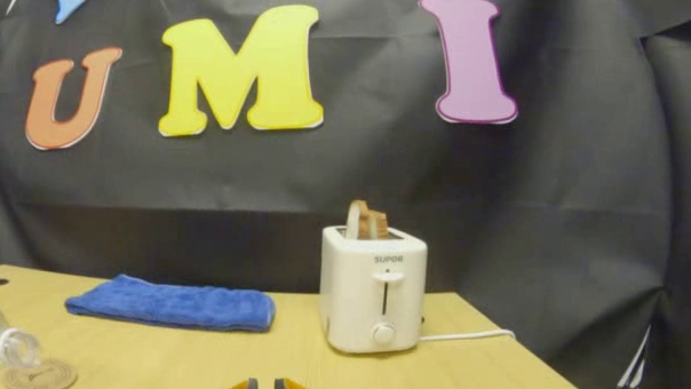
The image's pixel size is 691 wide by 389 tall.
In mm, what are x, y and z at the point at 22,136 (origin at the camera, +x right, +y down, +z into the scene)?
(-952, -230, 768)

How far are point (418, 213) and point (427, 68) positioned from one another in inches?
12.96

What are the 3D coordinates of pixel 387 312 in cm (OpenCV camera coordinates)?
(6.1, 17.7, 46.6)

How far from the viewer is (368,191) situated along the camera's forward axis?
715 mm

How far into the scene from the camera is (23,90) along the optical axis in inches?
30.85

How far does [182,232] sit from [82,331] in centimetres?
34.5

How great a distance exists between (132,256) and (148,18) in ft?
2.366

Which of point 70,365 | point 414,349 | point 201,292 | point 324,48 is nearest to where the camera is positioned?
point 70,365

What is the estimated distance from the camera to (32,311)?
0.455m

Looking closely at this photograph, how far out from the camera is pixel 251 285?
735 mm

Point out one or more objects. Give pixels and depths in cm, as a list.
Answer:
- folded blue cloth (172, 304): 56.2 cm
- white toaster (372, 291): 46.5 cm

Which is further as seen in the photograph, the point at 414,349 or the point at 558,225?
the point at 558,225

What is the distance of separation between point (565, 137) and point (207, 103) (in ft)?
2.548

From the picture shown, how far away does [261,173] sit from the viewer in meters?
0.731

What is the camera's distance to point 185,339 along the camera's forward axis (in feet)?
1.561

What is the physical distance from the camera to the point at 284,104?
0.732 m

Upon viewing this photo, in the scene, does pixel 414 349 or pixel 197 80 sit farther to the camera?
pixel 197 80

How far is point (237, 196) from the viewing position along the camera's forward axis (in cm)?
73.2
